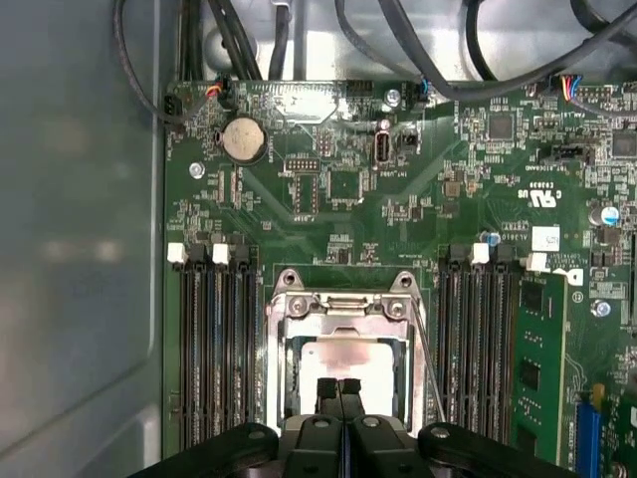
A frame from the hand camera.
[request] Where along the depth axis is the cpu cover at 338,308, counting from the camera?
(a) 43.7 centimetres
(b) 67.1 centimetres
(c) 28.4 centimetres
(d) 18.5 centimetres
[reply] (d) 18.5 centimetres
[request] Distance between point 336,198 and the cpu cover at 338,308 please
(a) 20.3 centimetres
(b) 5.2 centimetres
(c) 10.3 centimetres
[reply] (b) 5.2 centimetres
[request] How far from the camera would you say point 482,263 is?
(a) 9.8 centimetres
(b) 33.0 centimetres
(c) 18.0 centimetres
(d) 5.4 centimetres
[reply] (c) 18.0 centimetres
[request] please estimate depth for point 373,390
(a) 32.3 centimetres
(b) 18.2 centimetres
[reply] (b) 18.2 centimetres
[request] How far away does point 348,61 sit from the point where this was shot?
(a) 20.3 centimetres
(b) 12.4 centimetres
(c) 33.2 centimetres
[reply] (a) 20.3 centimetres
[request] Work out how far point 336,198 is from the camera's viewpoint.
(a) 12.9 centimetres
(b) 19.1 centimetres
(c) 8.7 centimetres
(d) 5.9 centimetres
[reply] (b) 19.1 centimetres
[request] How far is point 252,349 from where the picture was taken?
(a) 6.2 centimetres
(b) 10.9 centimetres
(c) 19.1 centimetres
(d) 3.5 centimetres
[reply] (c) 19.1 centimetres
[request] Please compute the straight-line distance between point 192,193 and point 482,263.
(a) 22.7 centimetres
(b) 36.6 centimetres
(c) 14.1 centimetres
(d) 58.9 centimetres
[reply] (c) 14.1 centimetres
